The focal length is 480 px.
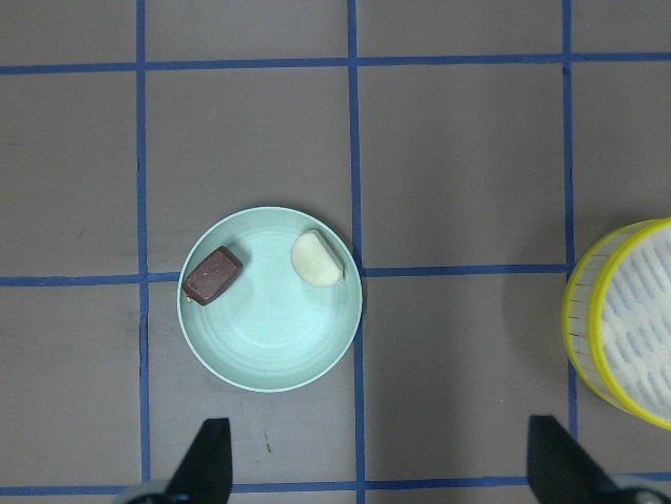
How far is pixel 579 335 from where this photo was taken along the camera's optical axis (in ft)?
1.674

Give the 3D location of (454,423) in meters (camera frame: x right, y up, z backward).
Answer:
(0.129, -0.195, -0.548)

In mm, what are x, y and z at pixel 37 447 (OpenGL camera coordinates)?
(-344, -223, -548)

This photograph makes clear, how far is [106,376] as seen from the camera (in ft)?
1.803

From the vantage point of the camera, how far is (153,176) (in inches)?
21.77

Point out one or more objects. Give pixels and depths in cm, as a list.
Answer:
- buns [316, 260]: 51.0 cm

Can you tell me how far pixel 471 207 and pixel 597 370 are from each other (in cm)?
21.2

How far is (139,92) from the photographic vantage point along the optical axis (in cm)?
55.5

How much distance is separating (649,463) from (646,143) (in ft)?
1.191

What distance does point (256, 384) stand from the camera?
528 mm

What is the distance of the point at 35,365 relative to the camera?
549 mm

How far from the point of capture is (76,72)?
21.85 inches

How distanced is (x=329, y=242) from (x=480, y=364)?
220 millimetres

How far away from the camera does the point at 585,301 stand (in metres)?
0.503

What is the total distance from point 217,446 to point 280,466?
460 mm
